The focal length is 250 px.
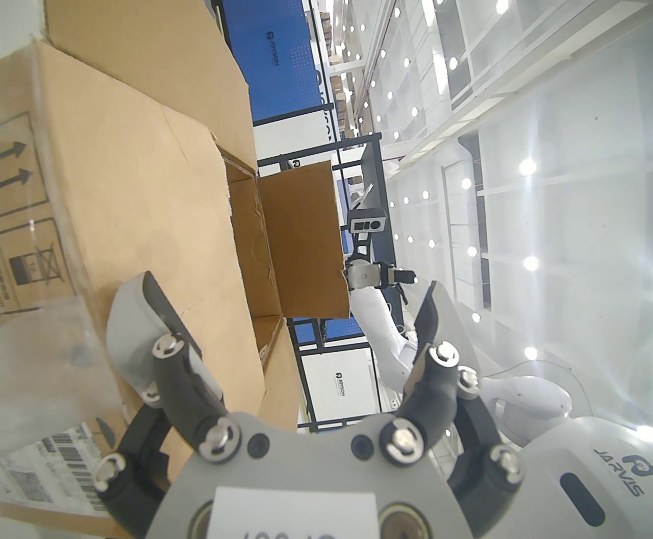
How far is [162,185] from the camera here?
0.133 meters

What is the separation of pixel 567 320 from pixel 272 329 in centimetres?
569.0

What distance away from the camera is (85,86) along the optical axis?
9.0 cm

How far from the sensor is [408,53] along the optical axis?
14.036ft

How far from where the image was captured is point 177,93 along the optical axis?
0.160 meters

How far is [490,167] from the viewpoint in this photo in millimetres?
4393

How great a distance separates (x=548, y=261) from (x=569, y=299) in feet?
2.396

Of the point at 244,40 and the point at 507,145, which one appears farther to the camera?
the point at 507,145

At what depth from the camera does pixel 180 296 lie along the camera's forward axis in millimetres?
138

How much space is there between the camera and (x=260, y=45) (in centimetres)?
270.2

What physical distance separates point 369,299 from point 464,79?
5.610 m

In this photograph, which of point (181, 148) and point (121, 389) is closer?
point (121, 389)

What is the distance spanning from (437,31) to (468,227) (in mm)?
3526

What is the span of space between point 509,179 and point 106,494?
5838mm

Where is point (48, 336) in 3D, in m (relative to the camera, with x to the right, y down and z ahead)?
(-0.106, 0.025, 0.090)

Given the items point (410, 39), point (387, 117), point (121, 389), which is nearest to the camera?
point (121, 389)

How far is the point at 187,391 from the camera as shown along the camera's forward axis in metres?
0.069

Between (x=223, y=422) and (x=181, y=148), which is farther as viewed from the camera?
(x=181, y=148)

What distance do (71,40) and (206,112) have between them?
131mm

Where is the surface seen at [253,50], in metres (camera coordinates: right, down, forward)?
(-0.685, -2.615, 2.721)

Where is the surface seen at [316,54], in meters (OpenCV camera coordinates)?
(0.053, -2.492, 2.659)

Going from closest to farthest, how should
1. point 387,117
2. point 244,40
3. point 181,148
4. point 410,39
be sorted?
point 181,148 → point 244,40 → point 410,39 → point 387,117

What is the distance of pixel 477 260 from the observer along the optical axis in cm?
486.1
